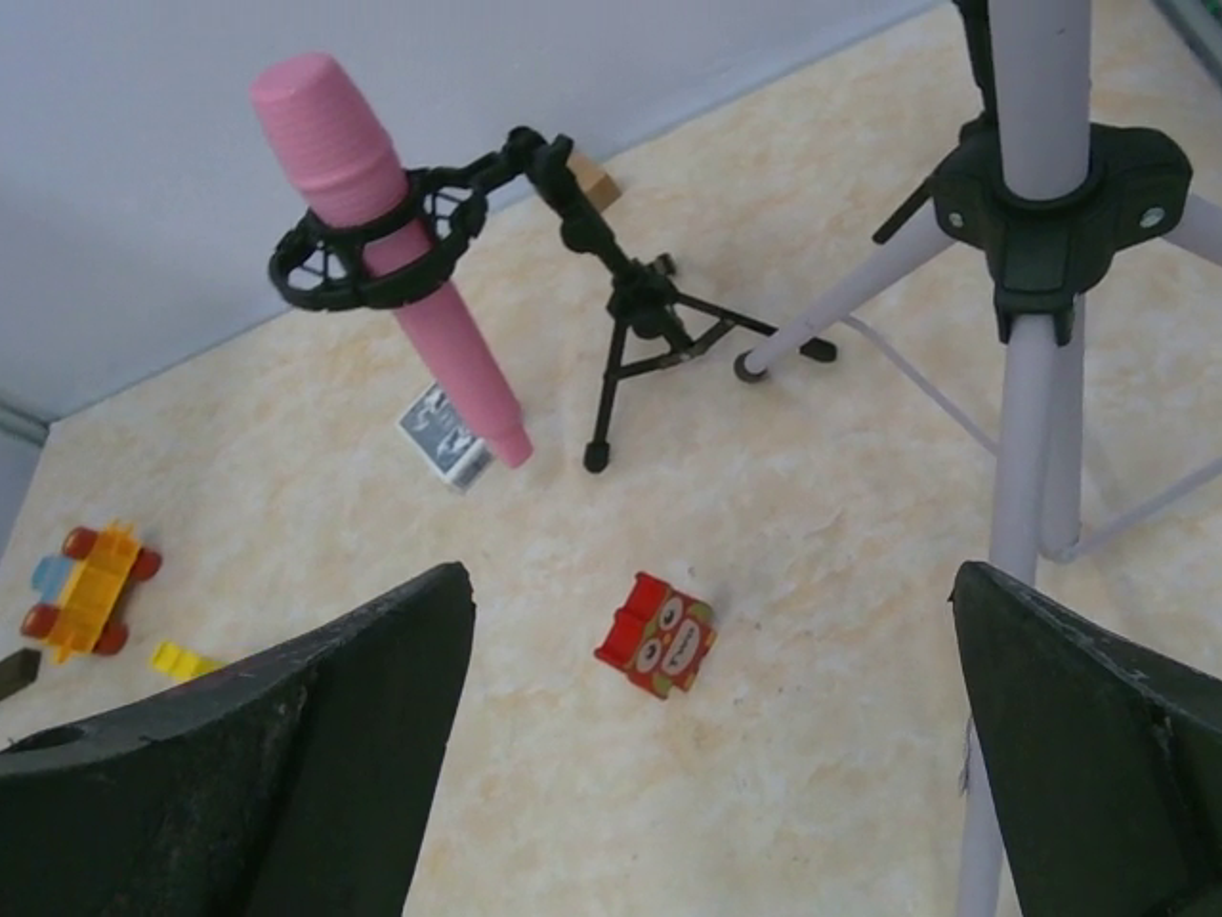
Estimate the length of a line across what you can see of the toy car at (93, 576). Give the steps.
Real span ≈ 11.1 cm
Opposite edges: (55, 659), (118, 524)
Apparent span = √((118 − 55)² + (659 − 524)²) = 149 px
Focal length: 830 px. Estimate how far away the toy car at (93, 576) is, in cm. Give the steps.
Distance from the camera = focal length × real span / apparent span = 830 × 11.1 / 149 = 61.8 cm
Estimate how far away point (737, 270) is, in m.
0.58
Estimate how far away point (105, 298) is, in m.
0.79
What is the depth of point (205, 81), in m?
0.64
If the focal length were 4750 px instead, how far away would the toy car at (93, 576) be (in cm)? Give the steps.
Distance from the camera = focal length × real span / apparent span = 4750 × 11.1 / 149 = 353.9 cm
